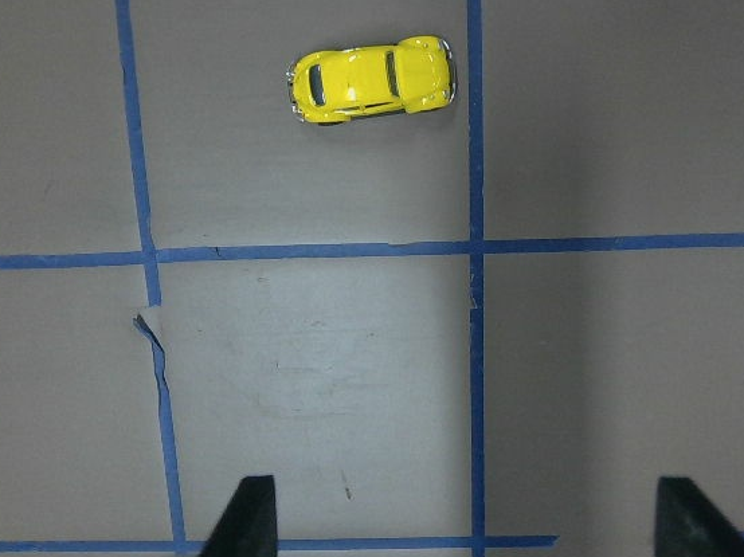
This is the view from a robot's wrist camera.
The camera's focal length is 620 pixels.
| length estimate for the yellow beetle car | 4.4 in |
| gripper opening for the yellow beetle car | 1.7 in |
